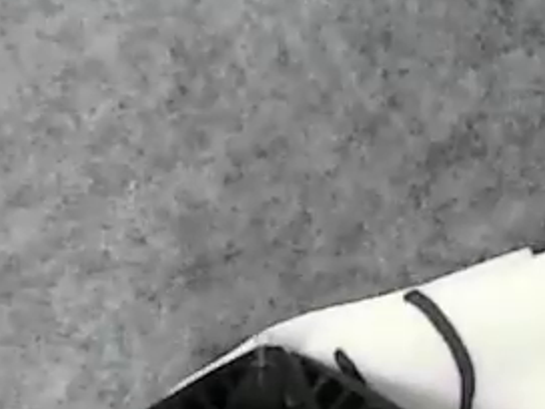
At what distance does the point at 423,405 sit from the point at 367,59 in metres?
0.045

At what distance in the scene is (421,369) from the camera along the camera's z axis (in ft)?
0.379

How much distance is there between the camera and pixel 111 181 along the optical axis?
0.121 meters

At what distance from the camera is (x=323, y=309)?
0.118 metres

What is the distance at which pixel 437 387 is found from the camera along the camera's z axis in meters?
0.115

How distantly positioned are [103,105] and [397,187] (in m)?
0.040

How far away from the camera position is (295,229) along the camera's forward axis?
0.119 m

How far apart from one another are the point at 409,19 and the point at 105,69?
1.58 inches

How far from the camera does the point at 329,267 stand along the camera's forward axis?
0.118 m

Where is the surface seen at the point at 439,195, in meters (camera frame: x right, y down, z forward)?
(0.022, -0.001, 0.117)

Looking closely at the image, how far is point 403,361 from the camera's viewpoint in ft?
0.381

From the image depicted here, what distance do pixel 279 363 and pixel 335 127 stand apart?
3.1 cm

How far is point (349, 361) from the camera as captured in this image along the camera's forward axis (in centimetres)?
11.9

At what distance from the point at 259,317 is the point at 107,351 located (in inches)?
0.81

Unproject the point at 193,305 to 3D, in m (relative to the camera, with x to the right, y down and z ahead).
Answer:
(-0.010, 0.013, 0.120)

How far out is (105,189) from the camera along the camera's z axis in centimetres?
12.1

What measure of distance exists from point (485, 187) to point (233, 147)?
3.3 centimetres

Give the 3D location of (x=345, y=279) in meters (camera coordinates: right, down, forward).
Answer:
(0.010, 0.010, 0.118)
